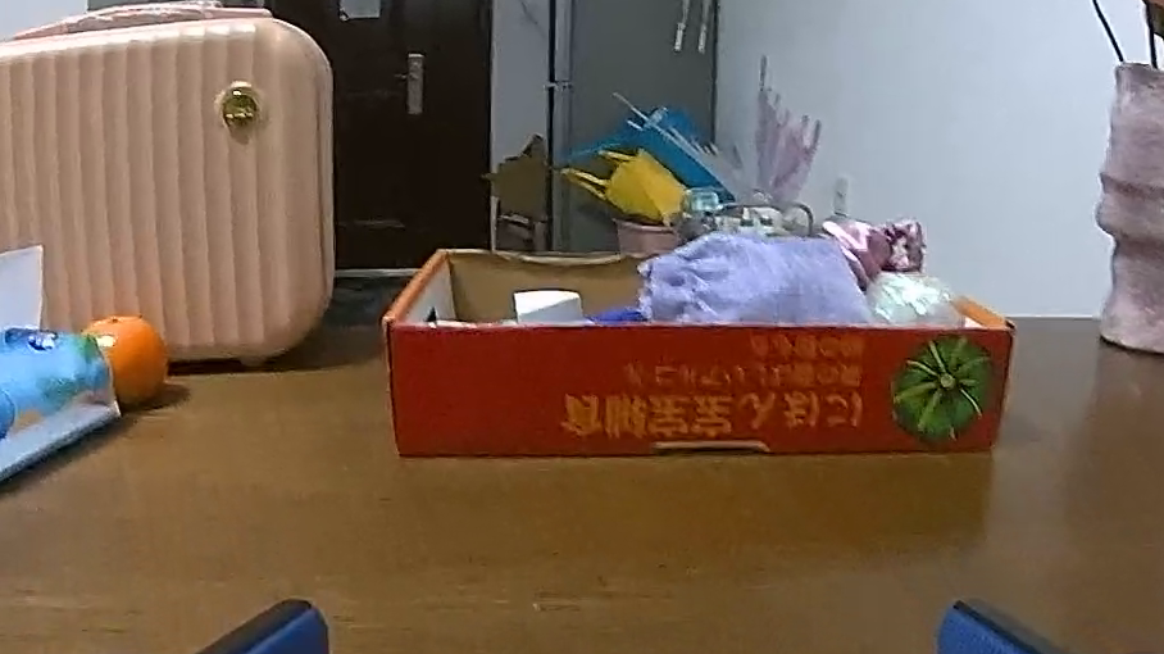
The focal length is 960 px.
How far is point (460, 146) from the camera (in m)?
4.775
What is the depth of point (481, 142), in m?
4.791
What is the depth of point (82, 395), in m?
0.471
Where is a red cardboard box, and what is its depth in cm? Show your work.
Pixel: (481, 381)
Endpoints: (387, 353), (1010, 353)
Size in pixels = 1010 - 387 = 623 px
True size ≈ 32.2 cm
Distance = focal length * true size / size in pixels = 960 * 32.2 / 623 = 49.6 cm
